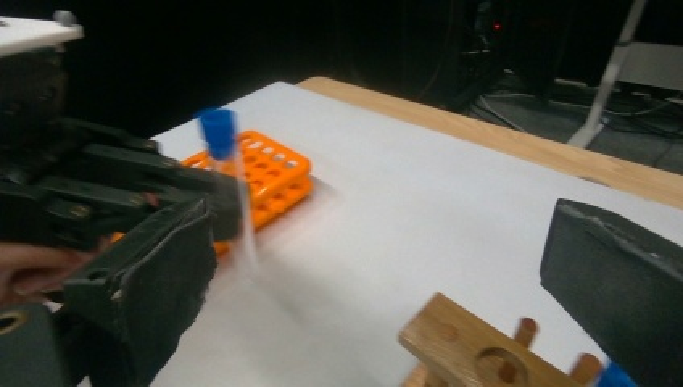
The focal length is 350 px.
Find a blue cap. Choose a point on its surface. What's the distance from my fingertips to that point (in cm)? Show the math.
Where the fingertips would meet: pixel (368, 213), depth ≈ 11.2 cm
Blue cap: pixel (216, 118), depth ≈ 15.5 cm
Ahead = object depth - fingertip depth = 15.5 - 11.2 = 4.3 cm
Right of the fingertips ≈ -6.4 cm
Down from the fingertips ≈ -3.9 cm
Total distance = sqrt(ahead^2 + right^2 + down^2) = sqrt(4.3^2 + (-6.4)^2 + (-3.9)^2) = 8.6 cm
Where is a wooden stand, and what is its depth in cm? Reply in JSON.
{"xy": [467, 355], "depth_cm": 16.3}
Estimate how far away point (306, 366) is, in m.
0.25
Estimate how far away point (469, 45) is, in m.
1.77
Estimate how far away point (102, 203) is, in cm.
15.1
